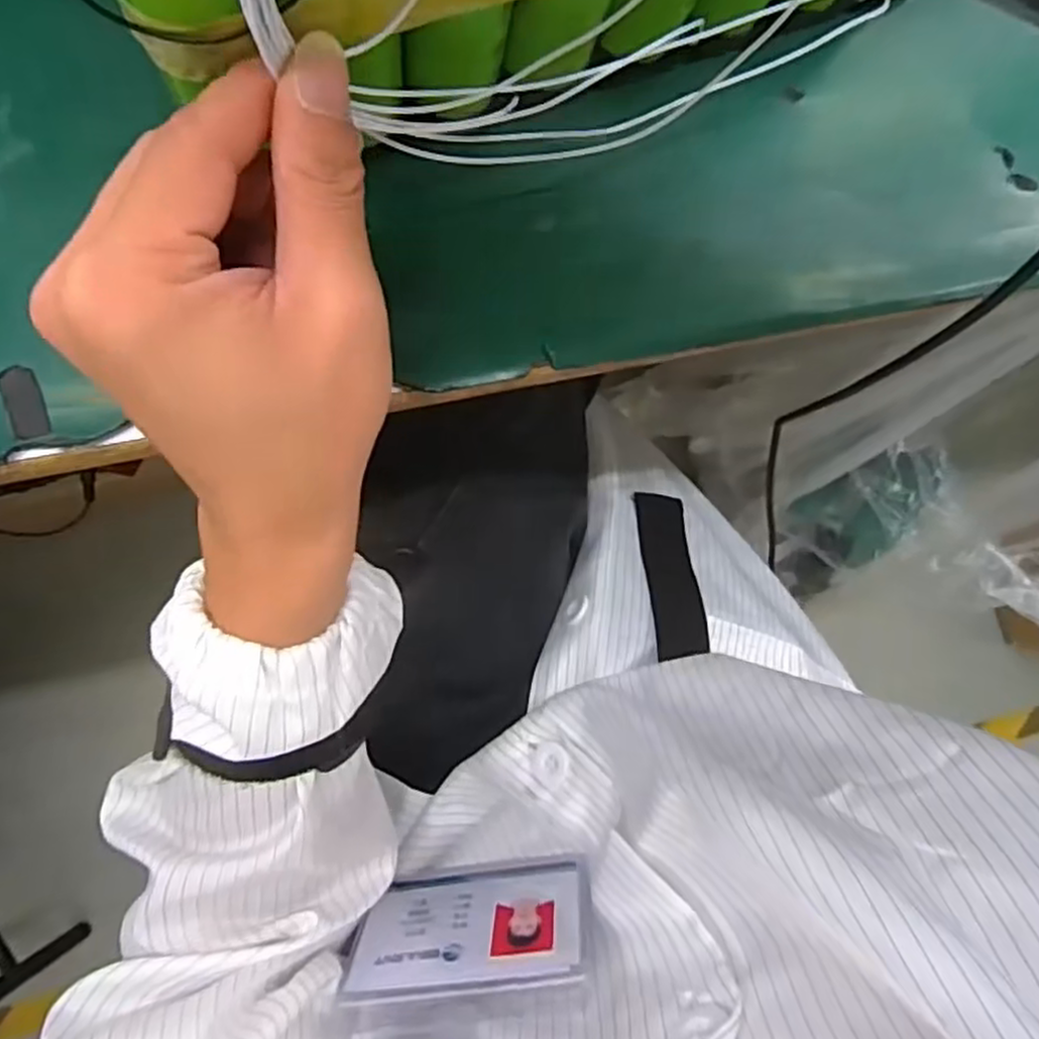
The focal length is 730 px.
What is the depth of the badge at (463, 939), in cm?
30.9
